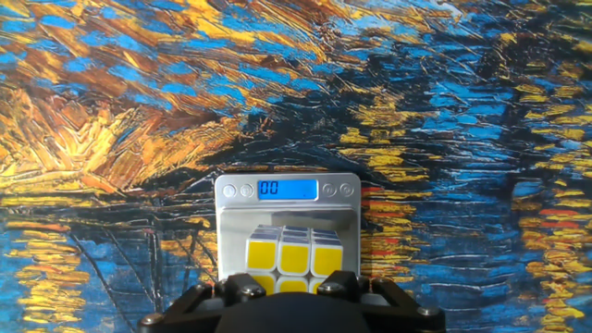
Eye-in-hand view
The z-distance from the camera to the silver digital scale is 0.302 meters.
